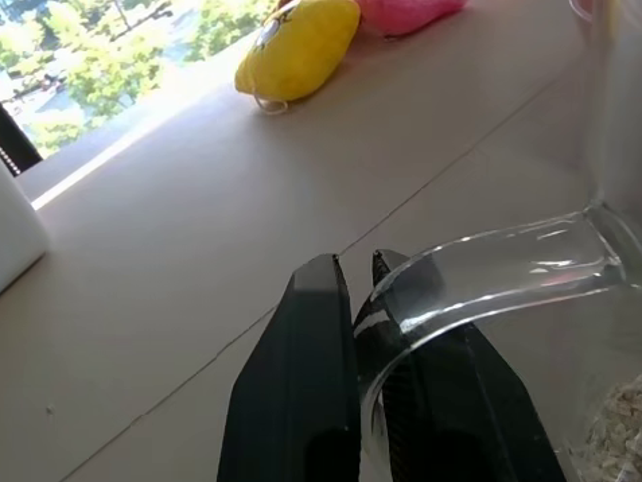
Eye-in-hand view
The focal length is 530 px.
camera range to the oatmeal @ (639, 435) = 4.8 inches
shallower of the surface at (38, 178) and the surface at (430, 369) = the surface at (430, 369)
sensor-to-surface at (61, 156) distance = 20.4 inches
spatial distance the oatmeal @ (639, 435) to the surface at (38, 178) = 19.9 inches
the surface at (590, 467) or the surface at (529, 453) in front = the surface at (529, 453)
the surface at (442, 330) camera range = 2.9 inches
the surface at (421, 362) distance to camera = 2.7 inches
